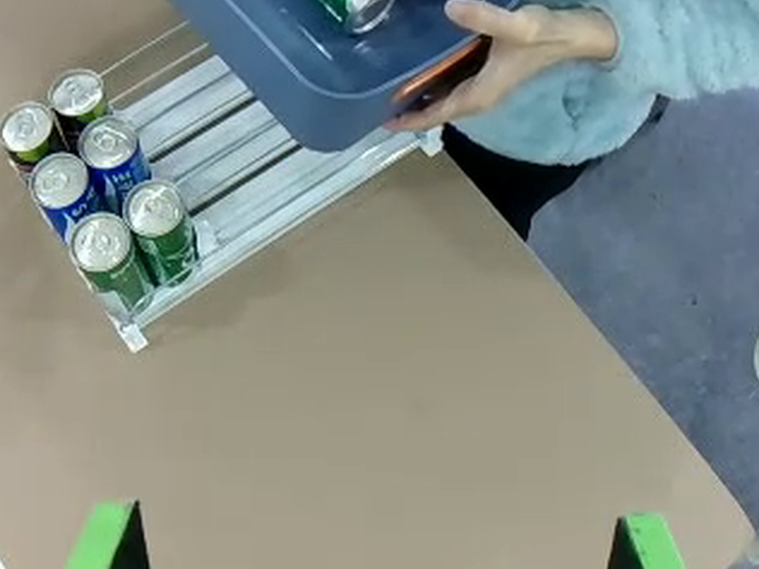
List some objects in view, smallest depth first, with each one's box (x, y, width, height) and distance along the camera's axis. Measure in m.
1. green soda can: [70, 214, 86, 103], 0.686 m
2. green soda can: [122, 180, 77, 106], 0.697 m
3. metal rack: [103, 26, 337, 327], 0.862 m

